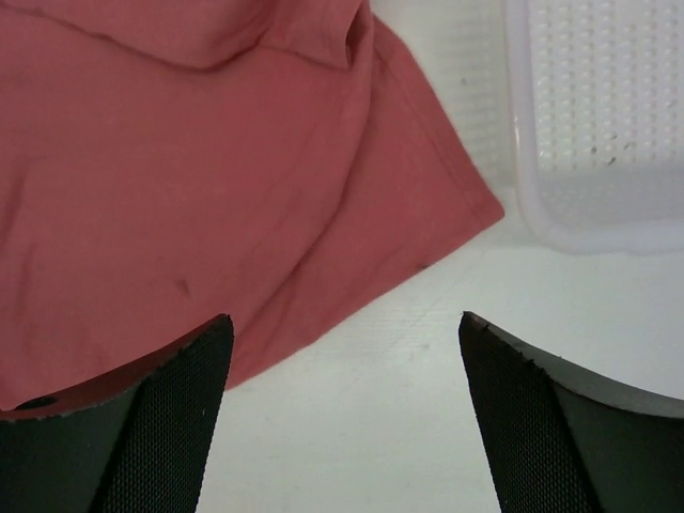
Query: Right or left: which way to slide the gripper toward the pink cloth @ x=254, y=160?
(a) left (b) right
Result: a
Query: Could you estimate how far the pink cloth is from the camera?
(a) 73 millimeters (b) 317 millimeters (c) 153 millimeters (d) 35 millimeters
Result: b
